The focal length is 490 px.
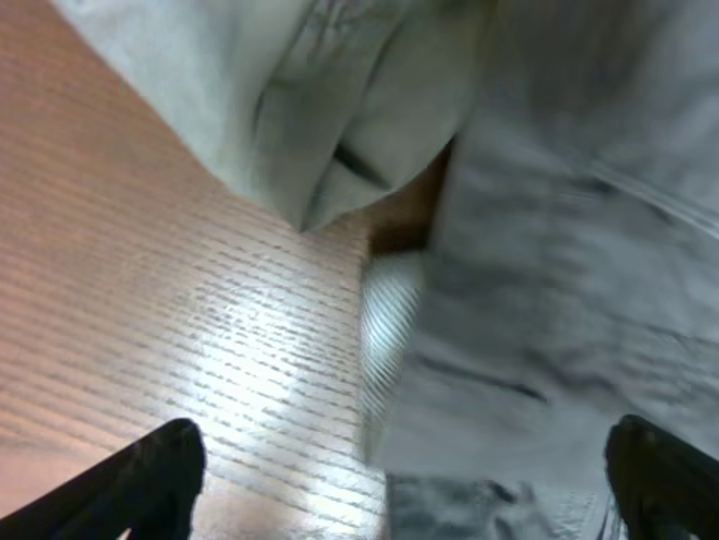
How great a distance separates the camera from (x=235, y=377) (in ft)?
0.658

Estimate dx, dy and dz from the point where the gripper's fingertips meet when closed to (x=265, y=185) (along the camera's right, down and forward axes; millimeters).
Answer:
(-37, -61, 62)

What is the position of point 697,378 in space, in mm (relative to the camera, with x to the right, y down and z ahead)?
(150, 48, 201)

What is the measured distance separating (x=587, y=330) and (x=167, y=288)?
170mm

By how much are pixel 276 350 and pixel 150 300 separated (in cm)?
5.1

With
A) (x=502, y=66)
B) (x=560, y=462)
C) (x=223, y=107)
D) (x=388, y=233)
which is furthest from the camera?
(x=560, y=462)

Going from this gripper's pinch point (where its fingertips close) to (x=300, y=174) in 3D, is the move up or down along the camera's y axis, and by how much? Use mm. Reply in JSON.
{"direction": "up", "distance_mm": 63}

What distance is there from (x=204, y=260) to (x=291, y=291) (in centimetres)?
3.4

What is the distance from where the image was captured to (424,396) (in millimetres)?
201

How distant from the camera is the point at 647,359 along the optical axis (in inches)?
7.85

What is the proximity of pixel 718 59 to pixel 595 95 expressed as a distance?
49mm

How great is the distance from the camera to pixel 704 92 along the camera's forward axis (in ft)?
0.576

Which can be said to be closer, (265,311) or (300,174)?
(300,174)

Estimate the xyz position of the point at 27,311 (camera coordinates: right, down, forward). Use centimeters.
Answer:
(-12.4, 1.5, 19.4)

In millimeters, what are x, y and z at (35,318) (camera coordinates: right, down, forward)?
(-121, 18, 194)

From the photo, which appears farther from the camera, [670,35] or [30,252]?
[30,252]

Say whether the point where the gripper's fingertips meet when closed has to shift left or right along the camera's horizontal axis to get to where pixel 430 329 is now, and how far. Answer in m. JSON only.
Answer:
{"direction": "right", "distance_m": 0.021}

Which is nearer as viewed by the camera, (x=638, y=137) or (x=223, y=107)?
(x=223, y=107)

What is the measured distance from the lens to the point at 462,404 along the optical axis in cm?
20.2

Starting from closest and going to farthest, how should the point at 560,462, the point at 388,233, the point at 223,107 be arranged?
1. the point at 223,107
2. the point at 388,233
3. the point at 560,462

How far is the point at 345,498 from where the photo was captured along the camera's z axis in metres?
0.213

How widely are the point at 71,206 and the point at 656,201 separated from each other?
0.224 metres

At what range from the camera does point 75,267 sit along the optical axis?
190 mm

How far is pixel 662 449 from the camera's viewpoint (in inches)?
2.87

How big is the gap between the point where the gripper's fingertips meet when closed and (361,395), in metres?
0.110

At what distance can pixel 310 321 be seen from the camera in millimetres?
196

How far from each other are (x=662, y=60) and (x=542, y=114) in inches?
1.97
